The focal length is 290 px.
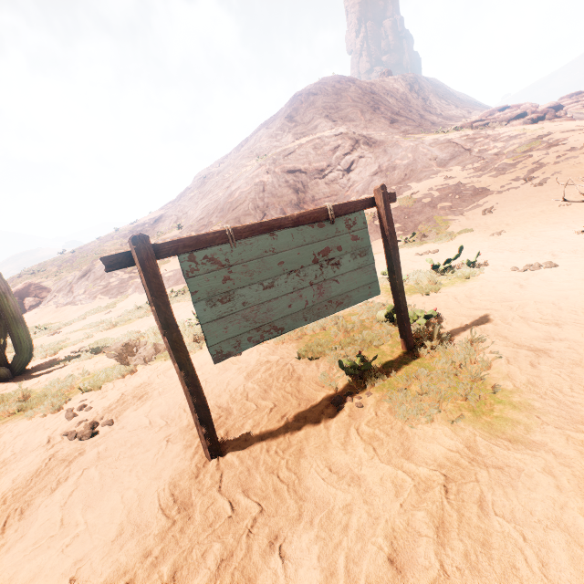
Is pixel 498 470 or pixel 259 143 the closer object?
pixel 498 470

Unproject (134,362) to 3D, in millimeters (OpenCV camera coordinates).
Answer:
(-3203, 1439, 5941)

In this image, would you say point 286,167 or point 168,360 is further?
point 286,167

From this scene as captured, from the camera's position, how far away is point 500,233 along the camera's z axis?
36.4 feet

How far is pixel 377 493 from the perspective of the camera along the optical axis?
218 cm

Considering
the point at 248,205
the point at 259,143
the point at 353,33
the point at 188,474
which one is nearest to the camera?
the point at 188,474

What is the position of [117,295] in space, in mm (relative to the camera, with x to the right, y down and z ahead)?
(-13306, 243, 22234)

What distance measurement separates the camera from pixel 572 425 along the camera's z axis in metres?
2.34

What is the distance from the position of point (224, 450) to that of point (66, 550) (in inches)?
52.5

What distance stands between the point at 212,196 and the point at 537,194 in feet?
96.9

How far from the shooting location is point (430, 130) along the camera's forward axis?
31469 mm

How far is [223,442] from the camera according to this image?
3160mm

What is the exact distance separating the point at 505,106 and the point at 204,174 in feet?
134

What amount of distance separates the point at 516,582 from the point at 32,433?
5694 millimetres

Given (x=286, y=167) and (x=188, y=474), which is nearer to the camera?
(x=188, y=474)

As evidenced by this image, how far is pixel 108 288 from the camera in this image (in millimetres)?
23656

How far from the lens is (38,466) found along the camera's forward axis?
3316mm

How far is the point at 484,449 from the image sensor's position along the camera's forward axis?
91.0 inches

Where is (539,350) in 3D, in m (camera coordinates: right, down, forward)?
(2.90, 0.69, 3.42)

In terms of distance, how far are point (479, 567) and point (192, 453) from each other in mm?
2516

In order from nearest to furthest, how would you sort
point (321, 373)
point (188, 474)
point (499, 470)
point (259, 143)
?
point (499, 470)
point (188, 474)
point (321, 373)
point (259, 143)

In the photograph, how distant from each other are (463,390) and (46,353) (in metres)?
12.4

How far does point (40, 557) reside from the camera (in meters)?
2.12
